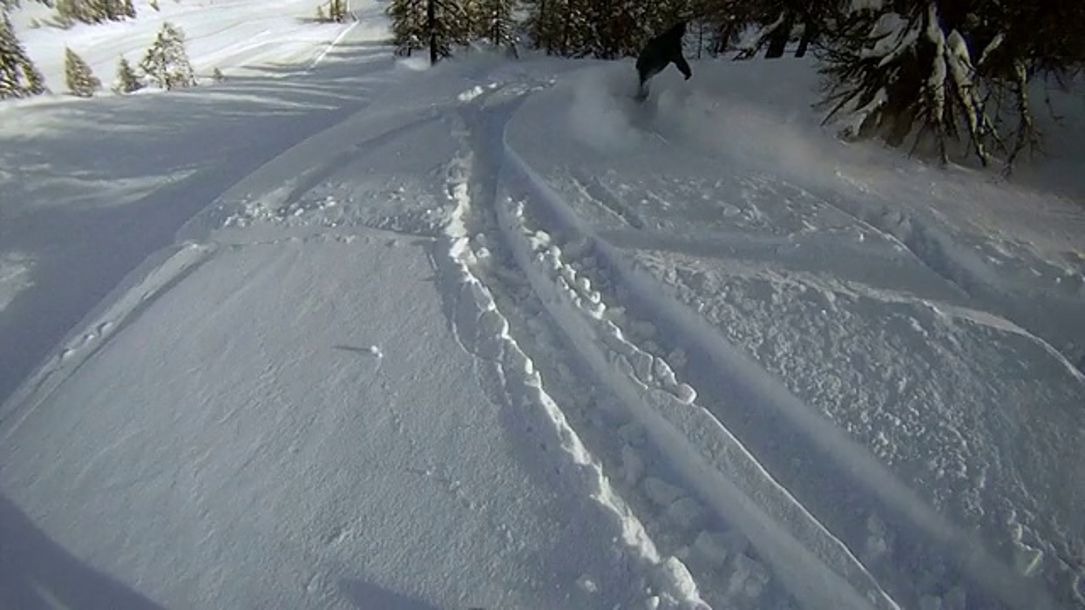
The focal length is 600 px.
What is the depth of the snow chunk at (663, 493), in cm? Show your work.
Edges: (645, 477), (684, 496)
Real size ≈ 30.8 cm
Size in pixels = √((684 - 645)² + (496 - 477)²) = 43 px
Depth = focal length · real size / size in pixels = 600 · 30.8 / 43 = 429.8 cm
